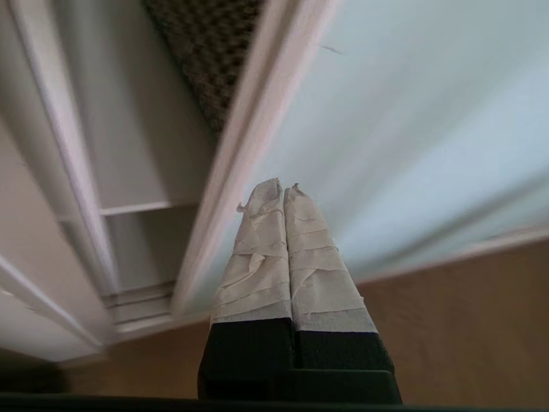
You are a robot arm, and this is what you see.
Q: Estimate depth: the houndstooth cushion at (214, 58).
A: Around 560 mm.
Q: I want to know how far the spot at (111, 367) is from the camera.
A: Close to 835 mm.
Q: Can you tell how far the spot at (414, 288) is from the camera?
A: 1264 mm.
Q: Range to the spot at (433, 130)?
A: Estimated at 365 mm.
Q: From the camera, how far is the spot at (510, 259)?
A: The camera is 1498 mm from the spot at (510, 259).
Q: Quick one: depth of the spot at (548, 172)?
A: Looks like 621 mm.
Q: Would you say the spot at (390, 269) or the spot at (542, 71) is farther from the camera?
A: the spot at (390, 269)
